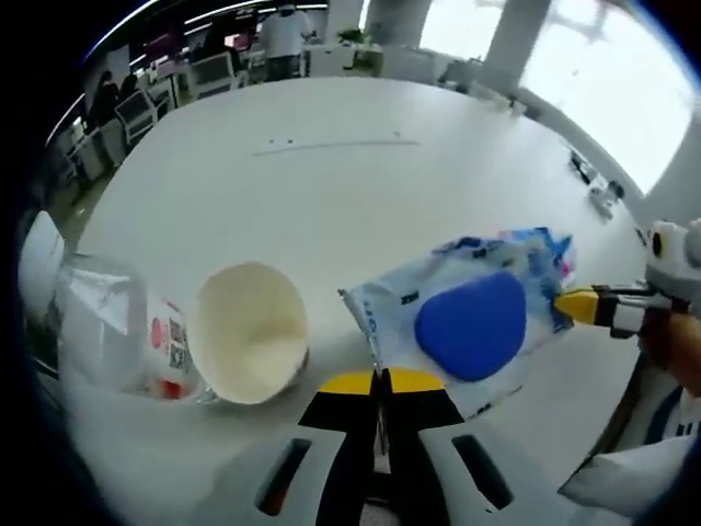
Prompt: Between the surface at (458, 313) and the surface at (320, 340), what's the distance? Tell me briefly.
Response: Roughly 0.108 metres in a straight line.

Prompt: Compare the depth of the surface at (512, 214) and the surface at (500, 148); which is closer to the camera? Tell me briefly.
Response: The nearer one is the surface at (512, 214).

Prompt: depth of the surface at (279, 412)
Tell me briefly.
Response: 0.142 metres or so.

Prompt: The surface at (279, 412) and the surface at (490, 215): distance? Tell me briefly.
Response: About 0.340 metres, straight-line.

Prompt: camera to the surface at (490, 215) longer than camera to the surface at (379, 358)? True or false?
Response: true

